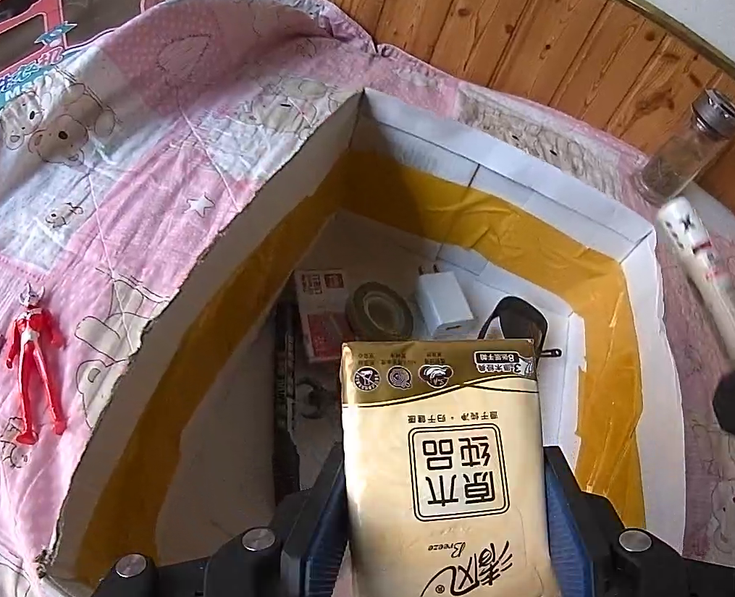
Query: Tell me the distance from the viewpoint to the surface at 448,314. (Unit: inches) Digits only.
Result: 12.0
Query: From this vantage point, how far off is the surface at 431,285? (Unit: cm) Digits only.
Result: 31.8
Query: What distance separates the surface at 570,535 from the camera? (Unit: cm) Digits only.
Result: 7.5
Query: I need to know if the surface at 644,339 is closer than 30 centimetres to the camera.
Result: yes
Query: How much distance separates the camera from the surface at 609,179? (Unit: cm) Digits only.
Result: 52.0
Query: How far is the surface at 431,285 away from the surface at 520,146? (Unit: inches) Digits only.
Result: 11.7
